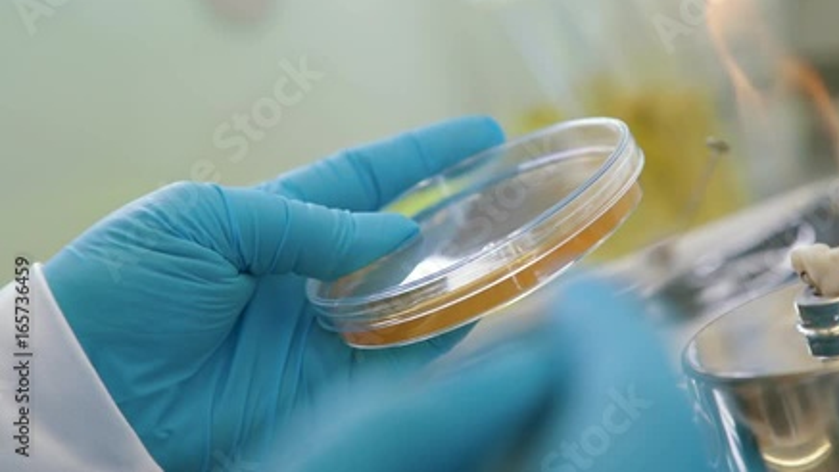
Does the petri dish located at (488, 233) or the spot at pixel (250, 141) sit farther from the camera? The spot at pixel (250, 141).
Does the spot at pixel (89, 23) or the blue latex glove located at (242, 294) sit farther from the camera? The spot at pixel (89, 23).
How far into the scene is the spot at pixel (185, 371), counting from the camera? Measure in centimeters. Approximately 50 cm.
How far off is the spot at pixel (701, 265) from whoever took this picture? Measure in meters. Approximately 0.64 m.
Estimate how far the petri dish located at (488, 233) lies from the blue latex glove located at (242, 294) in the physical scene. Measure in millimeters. Approximately 68 mm.
